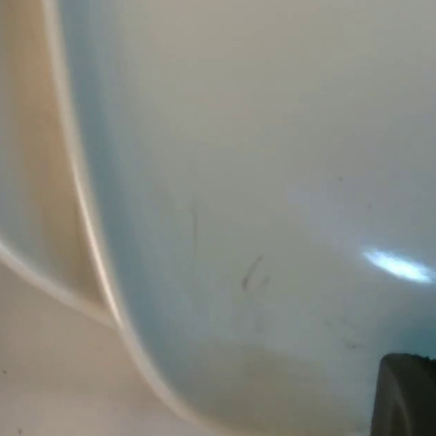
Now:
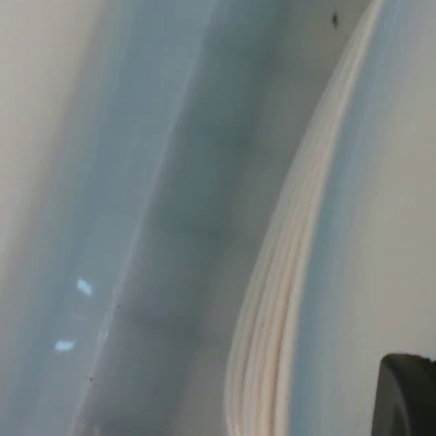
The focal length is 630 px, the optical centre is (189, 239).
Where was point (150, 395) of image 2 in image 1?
out of view
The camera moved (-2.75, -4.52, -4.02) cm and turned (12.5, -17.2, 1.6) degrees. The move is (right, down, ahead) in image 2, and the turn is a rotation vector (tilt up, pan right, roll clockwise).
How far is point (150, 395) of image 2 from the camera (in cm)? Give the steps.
Same point in image 1: out of view, so can't triangulate
Depth by eye ≈ 22.1 cm
